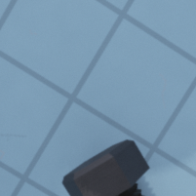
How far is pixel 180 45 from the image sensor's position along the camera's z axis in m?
0.170

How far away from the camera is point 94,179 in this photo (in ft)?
0.465

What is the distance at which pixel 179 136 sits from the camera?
0.169 meters

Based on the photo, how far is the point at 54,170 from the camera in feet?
0.575
